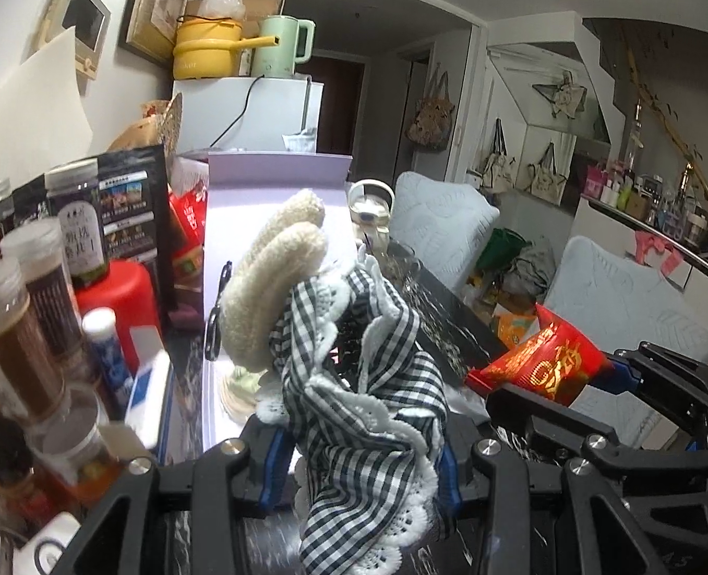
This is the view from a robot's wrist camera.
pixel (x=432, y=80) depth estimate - 213.5 cm
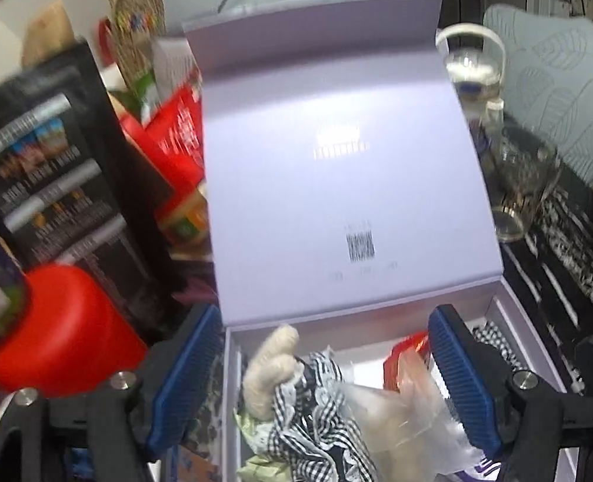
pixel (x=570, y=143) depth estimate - 44.9 cm
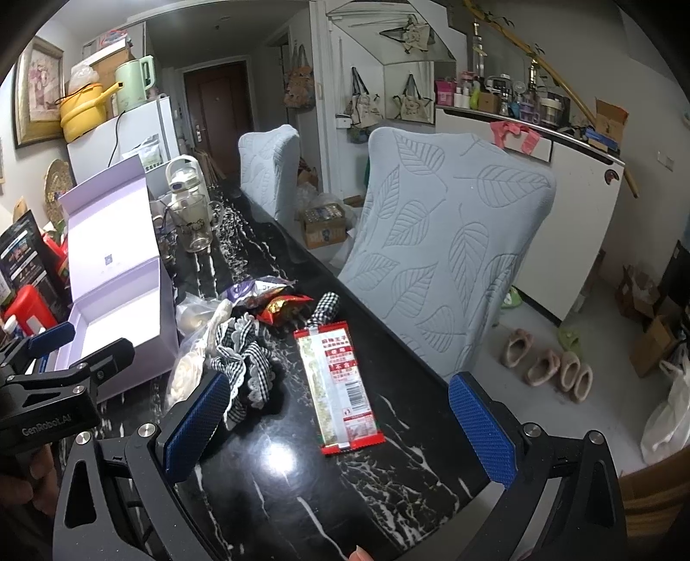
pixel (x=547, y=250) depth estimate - 110.0 cm
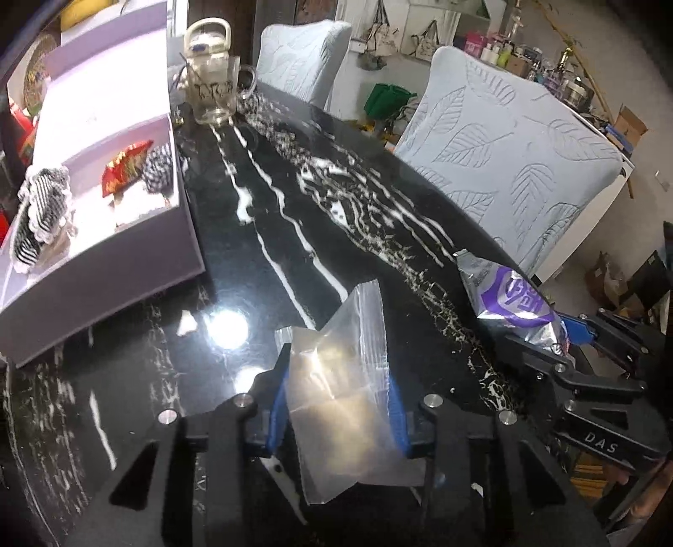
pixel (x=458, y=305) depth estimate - 17.5 cm
